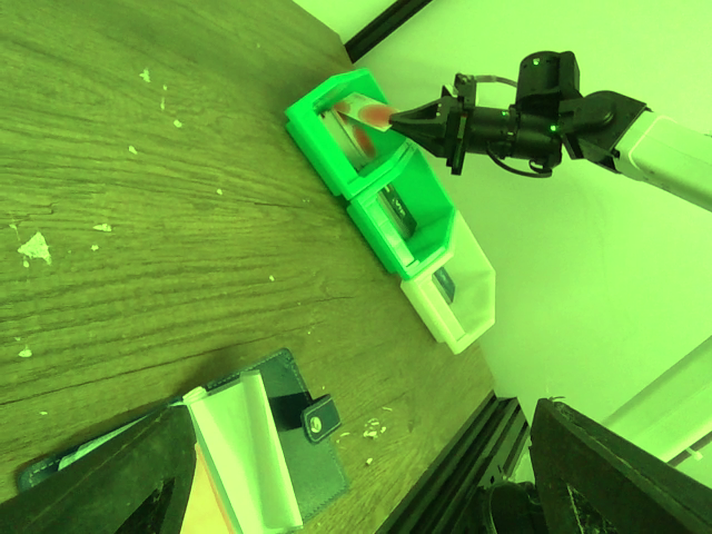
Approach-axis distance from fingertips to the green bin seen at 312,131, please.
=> ~429 mm
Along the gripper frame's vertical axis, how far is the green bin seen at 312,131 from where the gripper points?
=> up by 9 mm
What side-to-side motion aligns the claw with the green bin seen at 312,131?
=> left by 55 mm
